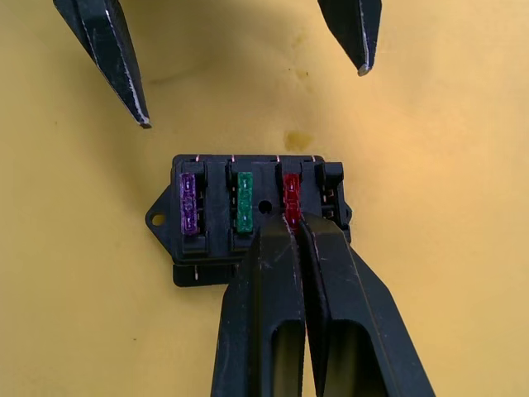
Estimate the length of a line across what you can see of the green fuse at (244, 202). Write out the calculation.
Physical size ≈ 2.2 cm
Opposite edges: (244, 172), (244, 232)
Apparent size = 232 − 172 = 60 px
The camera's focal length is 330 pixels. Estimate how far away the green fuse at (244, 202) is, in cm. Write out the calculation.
Depth = focal length × physical size ÷ apparent size = 330 × 2.2 ÷ 60 = 12.1 cm
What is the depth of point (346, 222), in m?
0.130
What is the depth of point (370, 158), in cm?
15.4
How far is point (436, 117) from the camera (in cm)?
16.5
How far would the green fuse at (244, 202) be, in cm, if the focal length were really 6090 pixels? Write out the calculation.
Depth = focal length × physical size ÷ apparent size = 6090 × 2.2 ÷ 60 = 223.3 cm
